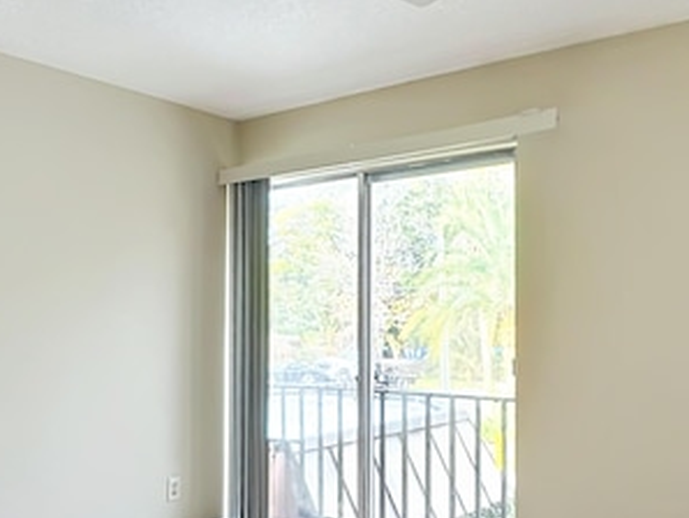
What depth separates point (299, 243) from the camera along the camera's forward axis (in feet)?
13.9

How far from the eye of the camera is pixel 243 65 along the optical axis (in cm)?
354

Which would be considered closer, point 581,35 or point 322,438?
point 581,35

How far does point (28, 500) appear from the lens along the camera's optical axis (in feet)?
11.3

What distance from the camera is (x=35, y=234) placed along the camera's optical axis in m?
3.56

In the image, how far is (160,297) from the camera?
13.3ft

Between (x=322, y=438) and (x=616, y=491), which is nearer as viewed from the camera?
(x=616, y=491)

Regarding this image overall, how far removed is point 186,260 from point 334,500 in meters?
1.56

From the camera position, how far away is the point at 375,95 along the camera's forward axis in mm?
3795

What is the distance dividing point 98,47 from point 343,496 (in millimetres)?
2534

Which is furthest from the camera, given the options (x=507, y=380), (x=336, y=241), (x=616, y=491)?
(x=336, y=241)

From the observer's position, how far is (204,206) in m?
4.31

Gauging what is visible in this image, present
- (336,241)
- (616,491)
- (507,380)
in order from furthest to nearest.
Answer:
(336,241) → (507,380) → (616,491)

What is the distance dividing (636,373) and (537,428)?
20.1 inches

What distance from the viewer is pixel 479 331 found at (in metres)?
3.51

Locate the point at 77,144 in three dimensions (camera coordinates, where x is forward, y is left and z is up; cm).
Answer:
(374, 122, 52)

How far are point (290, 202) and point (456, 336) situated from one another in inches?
51.4

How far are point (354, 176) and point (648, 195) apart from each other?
5.35ft

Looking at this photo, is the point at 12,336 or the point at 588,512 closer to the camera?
the point at 588,512

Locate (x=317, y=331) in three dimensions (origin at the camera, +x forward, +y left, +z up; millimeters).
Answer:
(4160, 132, -413)

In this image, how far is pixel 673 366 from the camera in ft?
8.78

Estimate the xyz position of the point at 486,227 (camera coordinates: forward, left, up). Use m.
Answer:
(3.46, -0.68, 0.14)

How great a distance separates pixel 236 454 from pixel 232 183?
1522 millimetres
